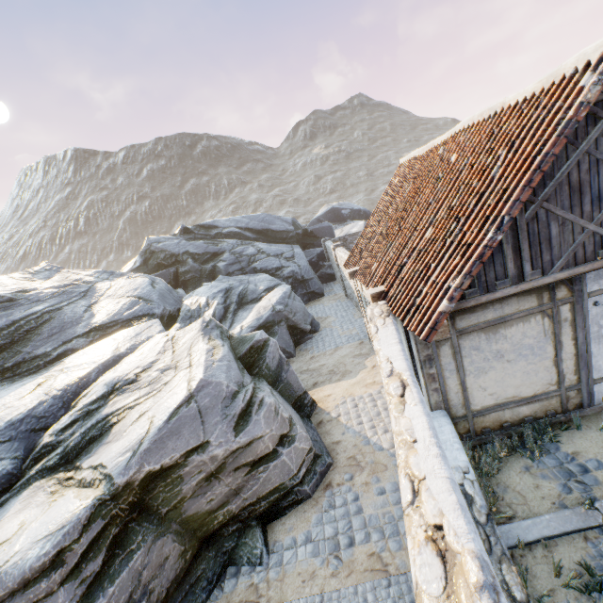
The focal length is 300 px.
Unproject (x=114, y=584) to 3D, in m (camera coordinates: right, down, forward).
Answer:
(-2.51, 3.80, 4.04)

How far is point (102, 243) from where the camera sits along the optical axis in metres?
77.2

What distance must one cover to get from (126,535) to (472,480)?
16.9ft

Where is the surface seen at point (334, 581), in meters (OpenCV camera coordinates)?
(0.50, 4.20, 4.52)

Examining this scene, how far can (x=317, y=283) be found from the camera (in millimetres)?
20391

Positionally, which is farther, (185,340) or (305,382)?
(305,382)

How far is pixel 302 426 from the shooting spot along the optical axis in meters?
6.64

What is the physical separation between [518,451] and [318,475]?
149 inches

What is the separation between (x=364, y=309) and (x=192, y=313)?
8452mm

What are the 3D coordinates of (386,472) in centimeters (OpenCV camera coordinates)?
(170, 341, 600)

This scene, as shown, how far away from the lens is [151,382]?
645 cm

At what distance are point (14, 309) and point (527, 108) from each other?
1705 centimetres

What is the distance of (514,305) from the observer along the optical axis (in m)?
5.28

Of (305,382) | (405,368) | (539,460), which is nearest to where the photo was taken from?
(405,368)

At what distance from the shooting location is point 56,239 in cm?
7988

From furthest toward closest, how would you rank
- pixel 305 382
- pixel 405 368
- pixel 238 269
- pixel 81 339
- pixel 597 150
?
pixel 238 269 → pixel 81 339 → pixel 305 382 → pixel 597 150 → pixel 405 368

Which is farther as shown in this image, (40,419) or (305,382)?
(305,382)

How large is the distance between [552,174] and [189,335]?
7772 mm

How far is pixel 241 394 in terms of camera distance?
5.64m

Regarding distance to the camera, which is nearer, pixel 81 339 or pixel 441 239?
pixel 441 239

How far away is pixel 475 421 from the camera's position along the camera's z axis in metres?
5.88

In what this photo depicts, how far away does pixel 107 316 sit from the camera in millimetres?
12203

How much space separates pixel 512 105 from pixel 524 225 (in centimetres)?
239
